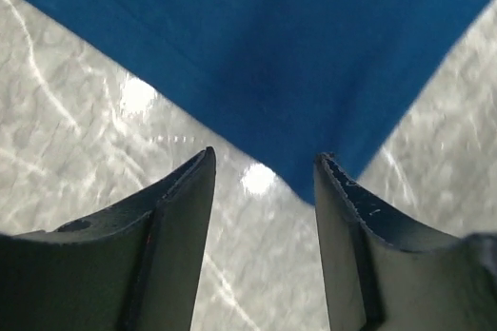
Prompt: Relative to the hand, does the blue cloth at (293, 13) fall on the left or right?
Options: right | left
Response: right

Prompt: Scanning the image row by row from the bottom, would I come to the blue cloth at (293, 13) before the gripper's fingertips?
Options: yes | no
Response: no

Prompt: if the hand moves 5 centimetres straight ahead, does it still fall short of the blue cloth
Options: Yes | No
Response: Yes

